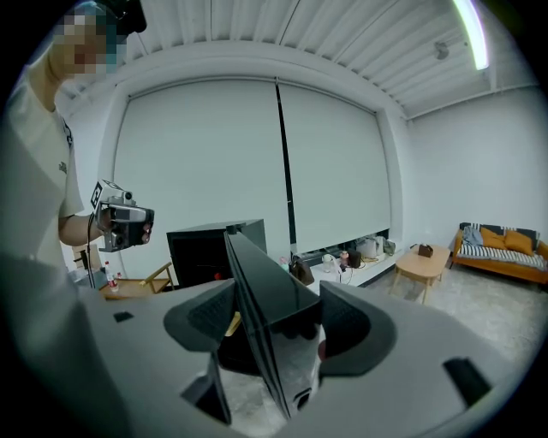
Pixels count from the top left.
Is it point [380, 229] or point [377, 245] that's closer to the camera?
point [377, 245]
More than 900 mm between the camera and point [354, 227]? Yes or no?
yes
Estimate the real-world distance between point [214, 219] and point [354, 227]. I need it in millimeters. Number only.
1602
